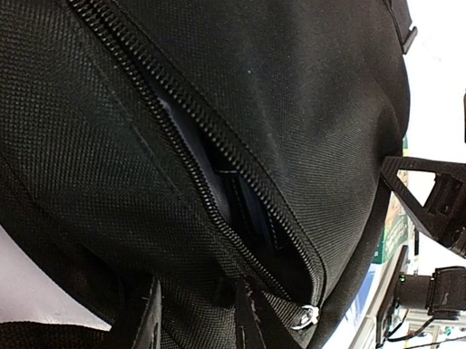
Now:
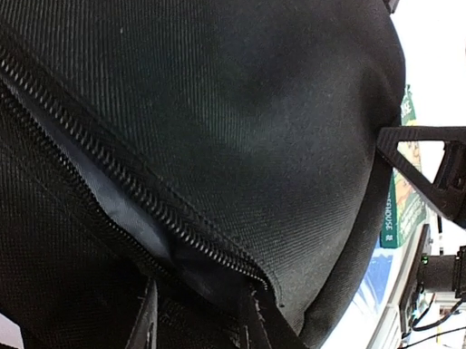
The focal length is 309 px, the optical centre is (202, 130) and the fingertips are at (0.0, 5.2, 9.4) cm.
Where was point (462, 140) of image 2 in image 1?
[453, 174]
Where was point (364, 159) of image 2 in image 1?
[372, 183]
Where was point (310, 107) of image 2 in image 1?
[344, 137]
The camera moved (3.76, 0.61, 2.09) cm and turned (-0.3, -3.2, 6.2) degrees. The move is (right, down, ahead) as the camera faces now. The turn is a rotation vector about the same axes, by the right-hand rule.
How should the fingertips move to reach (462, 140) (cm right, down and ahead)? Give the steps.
Same point in image 1: (453, 174)
Lens distortion: too large to triangulate
Depth by eye ≈ 15.8 cm
Right of the camera ≈ 17.7 cm
Down from the camera ≈ 0.7 cm
From the fingertips = (right, down, depth) - fingertips = (17.7, 0.7, 15.8) - (0.0, 5.2, 9.4) = (17.7, -4.5, 6.4) cm
Between the fingers? no
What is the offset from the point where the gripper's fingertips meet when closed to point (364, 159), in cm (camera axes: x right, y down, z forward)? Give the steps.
Same point in image 1: (372, 183)
Lens distortion: too large to triangulate
Depth by eye ≈ 16.0 cm
Right of the camera ≈ 9.2 cm
Down from the camera ≈ 1.7 cm
From the fingertips = (right, down, depth) - fingertips = (9.2, 1.7, 16.0) - (0.0, 5.2, 9.4) = (9.2, -3.5, 6.6) cm
Between the fingers? no
